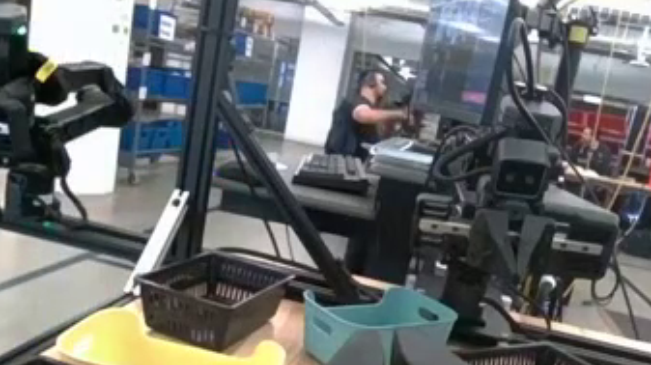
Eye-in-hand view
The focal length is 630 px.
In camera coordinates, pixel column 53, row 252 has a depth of 3.66 meters.
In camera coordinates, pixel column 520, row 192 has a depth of 0.60 meters.
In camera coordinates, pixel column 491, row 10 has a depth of 1.08 meters.
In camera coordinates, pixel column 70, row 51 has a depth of 4.83 meters.
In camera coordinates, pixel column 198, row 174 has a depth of 0.81 meters.
